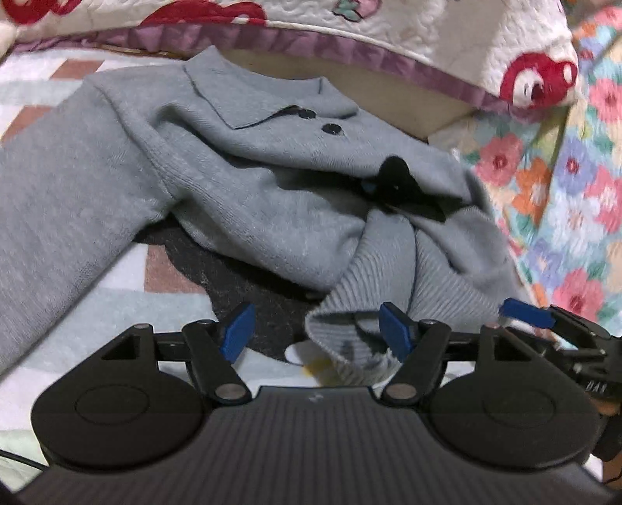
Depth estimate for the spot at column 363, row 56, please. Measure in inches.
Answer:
~15.9 in
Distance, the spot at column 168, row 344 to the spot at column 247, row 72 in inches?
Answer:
~15.5 in
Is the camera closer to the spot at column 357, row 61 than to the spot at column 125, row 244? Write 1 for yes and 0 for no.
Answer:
0
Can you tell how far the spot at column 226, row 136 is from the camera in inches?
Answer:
~9.2 in
